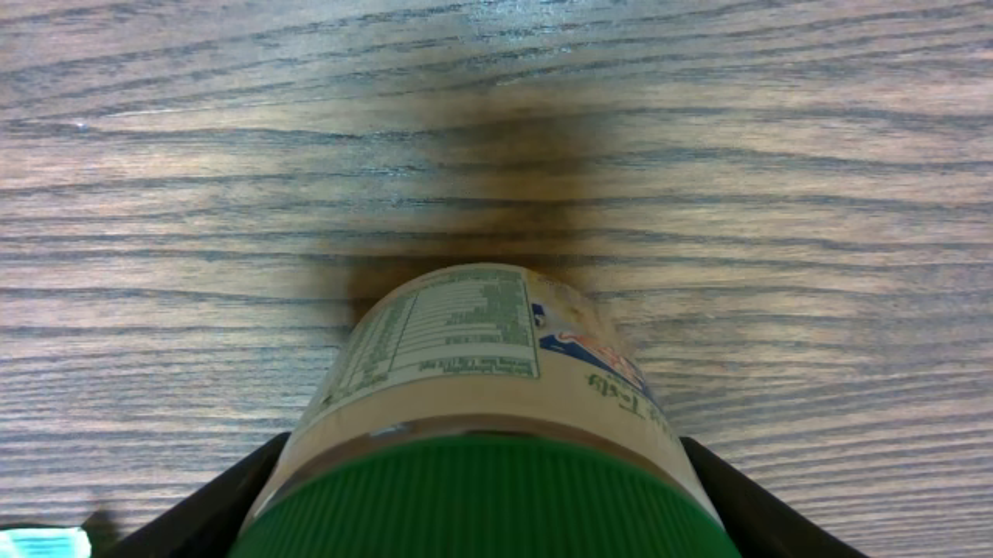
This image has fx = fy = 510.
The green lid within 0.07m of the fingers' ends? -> Yep.
